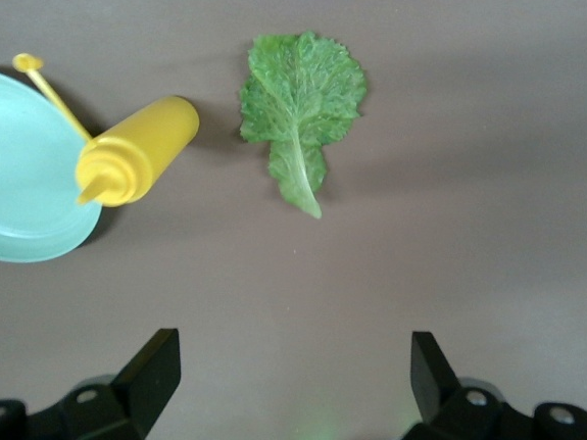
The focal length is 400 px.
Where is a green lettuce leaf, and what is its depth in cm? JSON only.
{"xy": [303, 92], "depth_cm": 36.5}
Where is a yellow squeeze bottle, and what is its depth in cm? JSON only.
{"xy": [121, 161], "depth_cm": 24.7}
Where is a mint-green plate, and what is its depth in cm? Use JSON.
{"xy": [42, 225], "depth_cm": 41.7}
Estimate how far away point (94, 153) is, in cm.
24.4
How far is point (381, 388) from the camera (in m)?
0.56
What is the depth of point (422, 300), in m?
0.49
